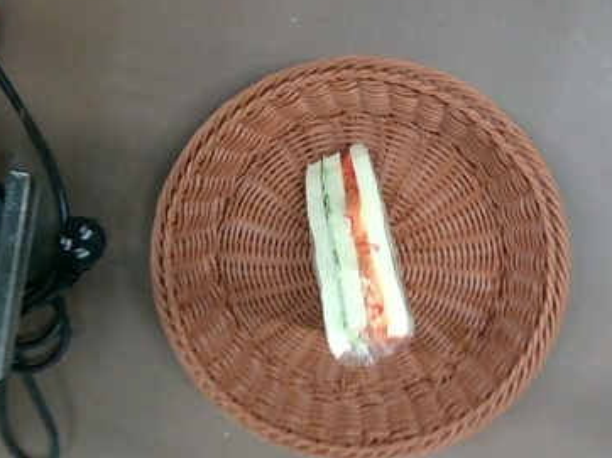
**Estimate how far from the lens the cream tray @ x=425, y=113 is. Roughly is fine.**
I can't see the cream tray here.

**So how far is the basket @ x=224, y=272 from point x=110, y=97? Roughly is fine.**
About 16cm.

